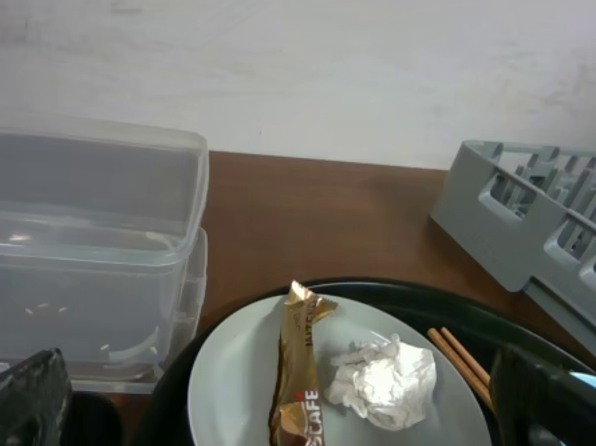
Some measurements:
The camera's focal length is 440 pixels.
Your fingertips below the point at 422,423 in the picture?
no

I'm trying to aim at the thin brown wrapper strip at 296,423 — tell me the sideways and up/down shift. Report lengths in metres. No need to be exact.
right: 0.01 and down: 0.14

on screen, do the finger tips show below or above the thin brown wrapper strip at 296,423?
above

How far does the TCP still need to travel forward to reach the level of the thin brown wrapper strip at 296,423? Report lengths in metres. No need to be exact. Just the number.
0.10

